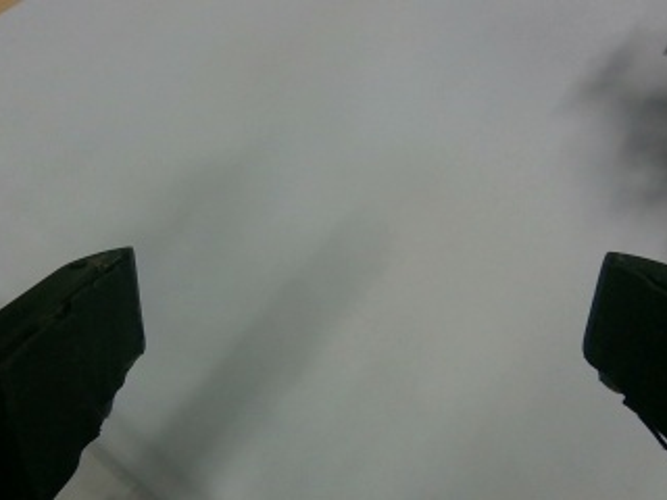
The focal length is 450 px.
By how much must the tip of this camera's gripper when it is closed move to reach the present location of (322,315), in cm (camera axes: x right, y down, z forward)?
(-1.3, 2.9, 13.7)

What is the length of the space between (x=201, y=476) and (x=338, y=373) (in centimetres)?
8.3

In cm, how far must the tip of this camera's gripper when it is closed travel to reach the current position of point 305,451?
14.7

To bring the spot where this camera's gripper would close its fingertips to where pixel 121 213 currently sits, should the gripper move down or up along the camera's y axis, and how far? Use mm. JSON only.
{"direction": "up", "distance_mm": 28}

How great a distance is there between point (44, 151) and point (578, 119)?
359 millimetres

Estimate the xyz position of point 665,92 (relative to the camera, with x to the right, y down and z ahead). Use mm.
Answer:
(262, -124, 362)

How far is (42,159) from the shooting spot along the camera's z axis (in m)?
0.253

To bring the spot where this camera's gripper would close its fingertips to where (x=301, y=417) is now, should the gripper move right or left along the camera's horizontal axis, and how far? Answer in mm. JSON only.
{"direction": "left", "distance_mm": 23}

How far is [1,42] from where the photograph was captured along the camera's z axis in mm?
275

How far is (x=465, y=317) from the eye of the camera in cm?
26.6

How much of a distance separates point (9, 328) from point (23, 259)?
0.209 metres

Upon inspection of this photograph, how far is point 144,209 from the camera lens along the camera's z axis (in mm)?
254

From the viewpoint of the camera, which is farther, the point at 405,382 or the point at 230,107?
the point at 230,107

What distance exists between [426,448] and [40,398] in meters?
0.213

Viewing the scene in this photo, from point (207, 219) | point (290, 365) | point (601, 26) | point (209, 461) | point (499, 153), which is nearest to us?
point (209, 461)

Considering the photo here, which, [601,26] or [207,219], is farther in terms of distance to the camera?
[601,26]

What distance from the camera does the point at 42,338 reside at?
0.061 metres

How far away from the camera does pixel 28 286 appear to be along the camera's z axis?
228 mm

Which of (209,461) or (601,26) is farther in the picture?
(601,26)

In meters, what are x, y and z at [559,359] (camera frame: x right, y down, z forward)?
(0.132, 0.064, 0.268)

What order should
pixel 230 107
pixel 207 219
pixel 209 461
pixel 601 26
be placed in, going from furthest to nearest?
pixel 601 26, pixel 230 107, pixel 207 219, pixel 209 461

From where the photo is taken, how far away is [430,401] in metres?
0.245

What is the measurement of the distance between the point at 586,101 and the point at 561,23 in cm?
7.5

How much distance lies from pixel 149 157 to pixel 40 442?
0.231m

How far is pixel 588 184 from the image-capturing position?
31.8 centimetres

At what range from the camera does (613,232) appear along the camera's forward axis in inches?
12.08

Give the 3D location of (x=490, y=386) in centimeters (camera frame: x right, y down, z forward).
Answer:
(8.8, 7.6, 25.4)
